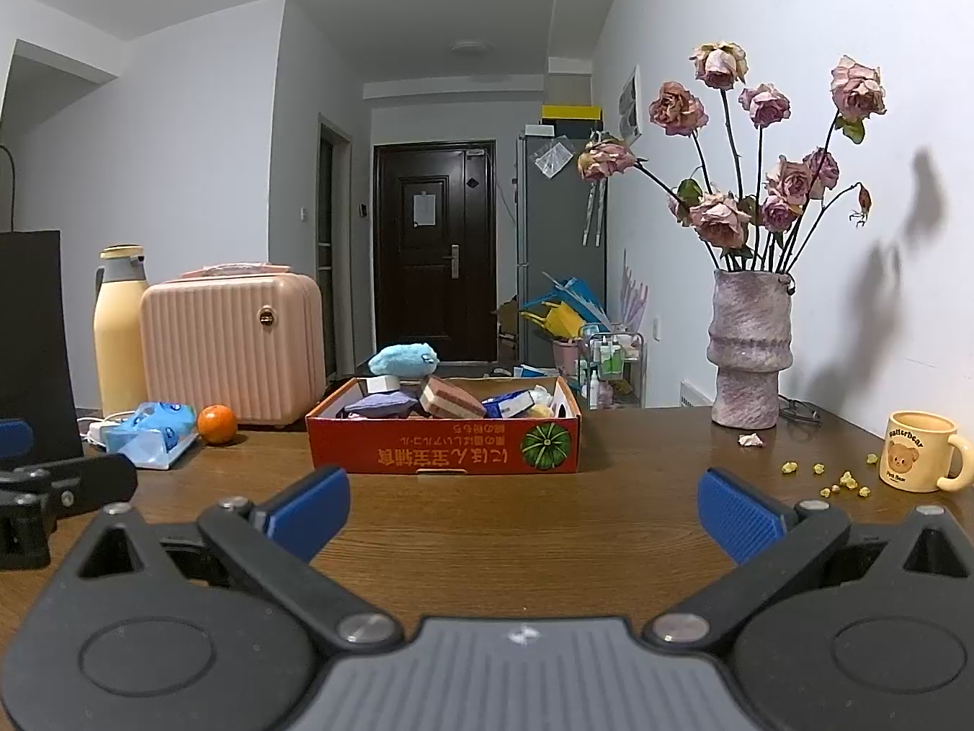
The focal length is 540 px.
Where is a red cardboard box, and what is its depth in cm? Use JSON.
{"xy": [526, 443], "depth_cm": 62.4}
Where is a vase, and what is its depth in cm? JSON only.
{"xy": [750, 333], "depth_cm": 74.2}
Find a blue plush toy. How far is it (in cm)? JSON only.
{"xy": [414, 362], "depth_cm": 66.5}
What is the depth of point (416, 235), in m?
5.05
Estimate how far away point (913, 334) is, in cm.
62.7
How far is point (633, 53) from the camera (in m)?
2.31
